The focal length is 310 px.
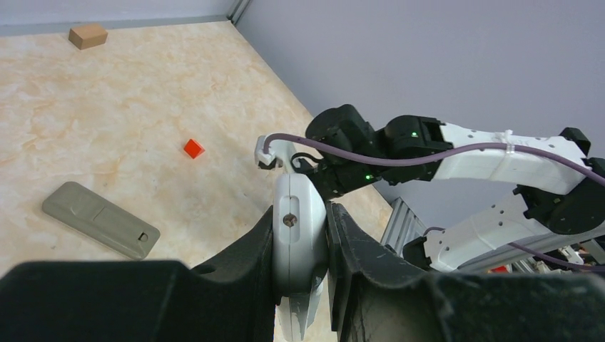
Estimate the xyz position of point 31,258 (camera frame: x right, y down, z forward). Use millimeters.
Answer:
(-306, 97, 337)

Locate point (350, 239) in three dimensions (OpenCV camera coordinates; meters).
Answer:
(0.014, 0.023, 0.103)

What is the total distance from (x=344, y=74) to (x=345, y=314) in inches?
32.12

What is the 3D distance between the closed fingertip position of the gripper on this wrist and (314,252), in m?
0.043

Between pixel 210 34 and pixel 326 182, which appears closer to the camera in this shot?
pixel 326 182

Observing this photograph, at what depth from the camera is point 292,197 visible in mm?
117

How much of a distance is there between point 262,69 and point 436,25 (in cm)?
44.1

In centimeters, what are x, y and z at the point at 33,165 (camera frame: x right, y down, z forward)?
(-34.5, -0.7, 38.4)

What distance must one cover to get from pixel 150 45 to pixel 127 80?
11.9 cm

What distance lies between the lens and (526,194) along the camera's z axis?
454 millimetres

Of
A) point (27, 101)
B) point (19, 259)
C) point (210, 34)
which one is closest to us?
point (19, 259)

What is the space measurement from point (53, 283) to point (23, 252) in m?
0.425

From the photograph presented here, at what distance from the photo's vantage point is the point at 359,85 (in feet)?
2.739

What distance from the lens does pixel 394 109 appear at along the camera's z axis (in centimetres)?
82.4

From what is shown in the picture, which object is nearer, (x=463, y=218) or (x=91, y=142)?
(x=91, y=142)

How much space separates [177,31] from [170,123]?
27.4cm

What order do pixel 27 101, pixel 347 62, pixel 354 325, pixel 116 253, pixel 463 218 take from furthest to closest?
pixel 463 218 > pixel 347 62 > pixel 27 101 > pixel 116 253 > pixel 354 325

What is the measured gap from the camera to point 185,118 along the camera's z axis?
57.7 centimetres

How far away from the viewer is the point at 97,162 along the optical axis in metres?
0.435

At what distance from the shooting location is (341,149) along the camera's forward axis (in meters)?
0.375

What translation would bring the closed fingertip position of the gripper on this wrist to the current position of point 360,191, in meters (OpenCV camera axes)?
(0.142, 0.035, 0.678)

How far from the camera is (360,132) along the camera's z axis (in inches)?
14.86

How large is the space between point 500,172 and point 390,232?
17.70 inches

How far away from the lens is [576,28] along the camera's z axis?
1.966 feet

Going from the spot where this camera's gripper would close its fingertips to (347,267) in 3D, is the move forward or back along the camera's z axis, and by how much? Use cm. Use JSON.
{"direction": "back", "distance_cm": 6.4}

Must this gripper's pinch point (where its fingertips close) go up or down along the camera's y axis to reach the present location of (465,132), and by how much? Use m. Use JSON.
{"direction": "up", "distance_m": 0.068}
